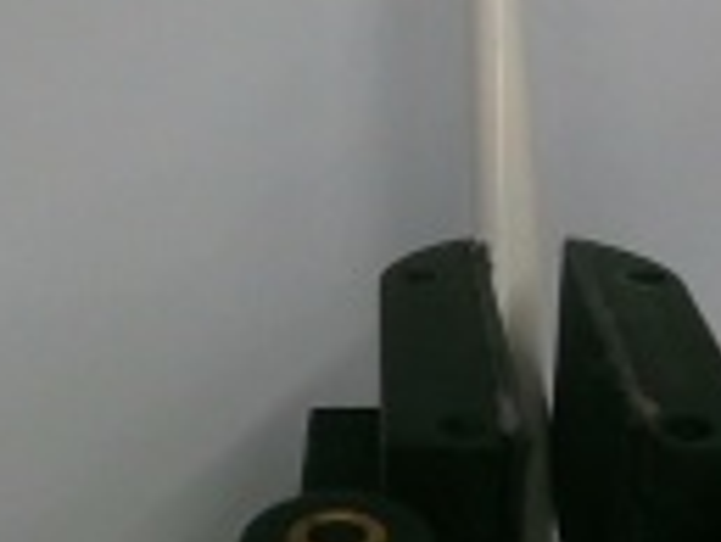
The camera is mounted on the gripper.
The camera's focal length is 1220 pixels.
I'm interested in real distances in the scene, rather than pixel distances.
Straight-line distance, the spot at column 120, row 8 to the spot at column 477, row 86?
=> approximately 49 millimeters
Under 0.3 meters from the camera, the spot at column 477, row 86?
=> yes
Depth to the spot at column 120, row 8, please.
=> approximately 161 millimeters
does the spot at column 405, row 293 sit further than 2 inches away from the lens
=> yes
